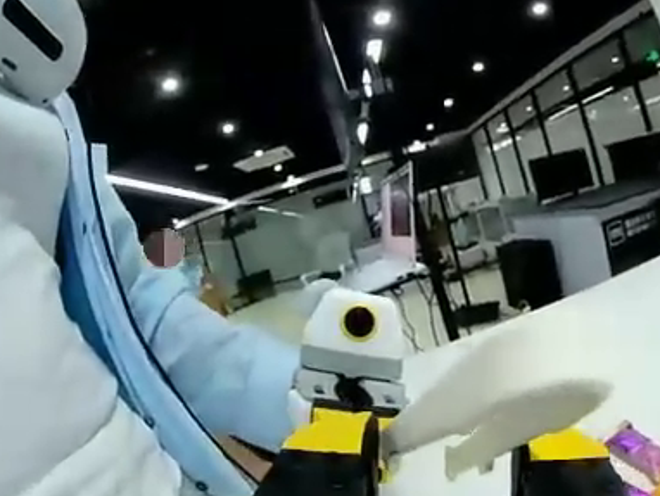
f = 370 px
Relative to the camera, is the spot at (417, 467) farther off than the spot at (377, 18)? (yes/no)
No
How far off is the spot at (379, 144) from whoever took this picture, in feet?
Depth: 16.4 feet.
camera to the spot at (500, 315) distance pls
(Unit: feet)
Around 8.6 feet.
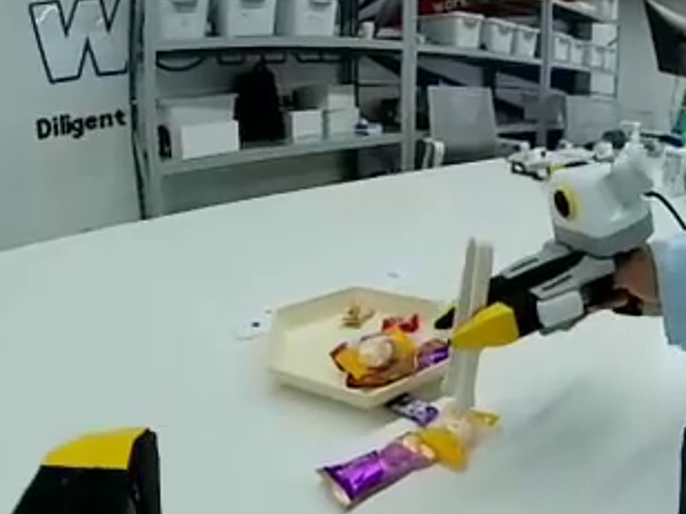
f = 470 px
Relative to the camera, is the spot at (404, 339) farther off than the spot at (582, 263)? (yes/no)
Yes
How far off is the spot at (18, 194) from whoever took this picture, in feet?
Depth: 6.9 feet.
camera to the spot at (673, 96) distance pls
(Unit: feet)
Around 13.4 feet.
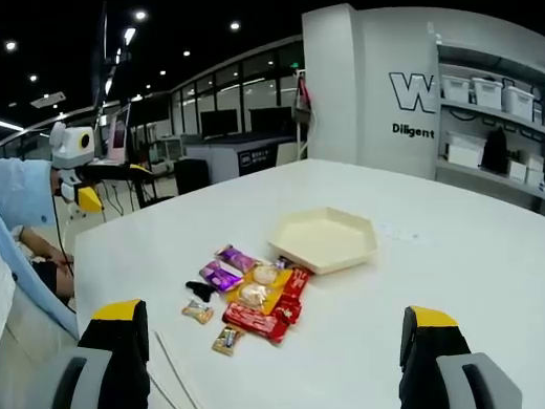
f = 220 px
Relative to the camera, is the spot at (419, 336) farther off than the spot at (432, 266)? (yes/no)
No
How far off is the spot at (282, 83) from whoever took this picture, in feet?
Depth: 11.5 feet.
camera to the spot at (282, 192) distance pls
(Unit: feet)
Around 2.4 feet.
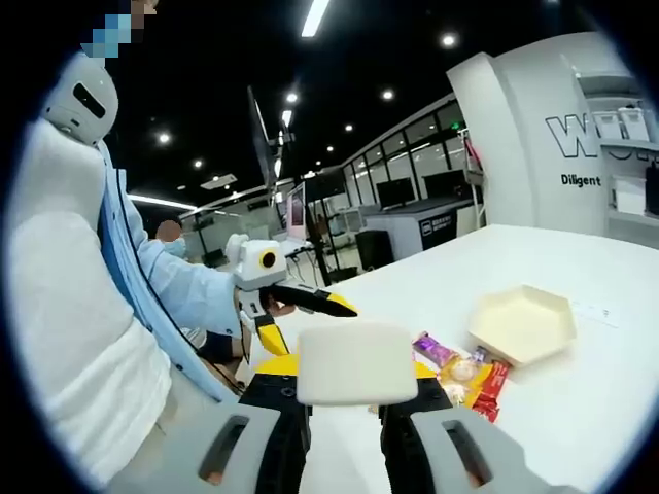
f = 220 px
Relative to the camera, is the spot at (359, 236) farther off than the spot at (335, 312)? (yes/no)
Yes
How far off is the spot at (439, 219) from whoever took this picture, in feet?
Depth: 7.3 feet.
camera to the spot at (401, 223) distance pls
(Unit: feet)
Around 8.0 feet.
